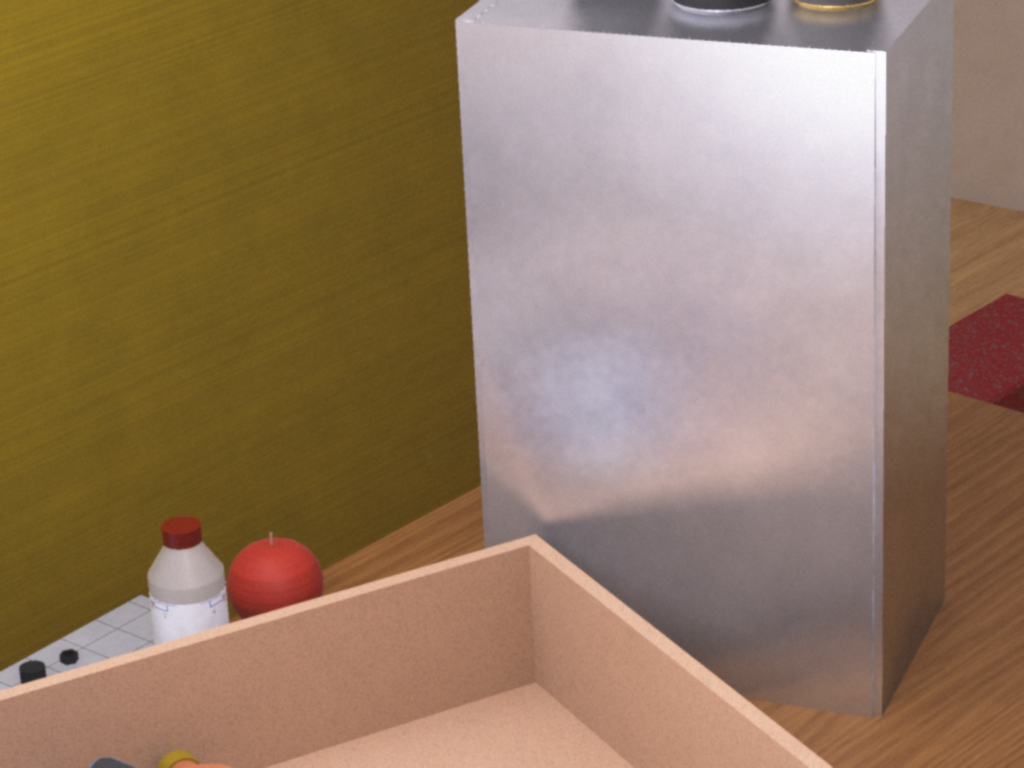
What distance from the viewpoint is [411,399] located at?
3038 mm

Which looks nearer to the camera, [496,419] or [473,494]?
[496,419]

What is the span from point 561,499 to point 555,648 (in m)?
0.111

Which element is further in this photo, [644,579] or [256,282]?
[256,282]

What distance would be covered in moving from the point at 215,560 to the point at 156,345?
51.7 cm

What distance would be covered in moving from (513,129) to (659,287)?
15.2 cm

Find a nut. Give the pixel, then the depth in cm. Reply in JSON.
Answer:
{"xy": [69, 657], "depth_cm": 233.2}

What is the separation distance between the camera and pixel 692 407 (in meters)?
2.158

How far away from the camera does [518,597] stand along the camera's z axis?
2.237 m

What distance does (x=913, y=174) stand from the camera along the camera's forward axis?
2.110 m

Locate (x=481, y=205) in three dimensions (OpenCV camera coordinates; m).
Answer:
(-0.022, -0.128, 2.156)

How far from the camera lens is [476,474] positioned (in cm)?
314.7

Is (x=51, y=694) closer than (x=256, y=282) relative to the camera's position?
Yes

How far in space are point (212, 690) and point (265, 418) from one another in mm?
772

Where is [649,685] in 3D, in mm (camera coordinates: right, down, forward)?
(96, 211, 2101)

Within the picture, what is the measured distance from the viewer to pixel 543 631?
7.342ft

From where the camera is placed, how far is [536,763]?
2166 mm

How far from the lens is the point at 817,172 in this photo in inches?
80.62
